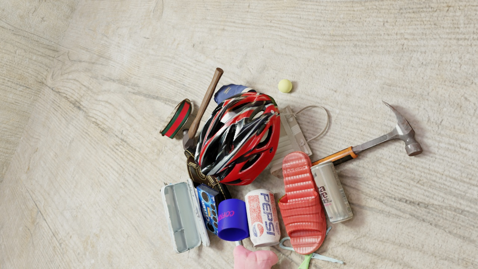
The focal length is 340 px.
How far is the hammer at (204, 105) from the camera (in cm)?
111.4
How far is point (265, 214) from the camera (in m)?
0.853
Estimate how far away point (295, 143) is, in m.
0.894
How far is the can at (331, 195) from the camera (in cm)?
78.7
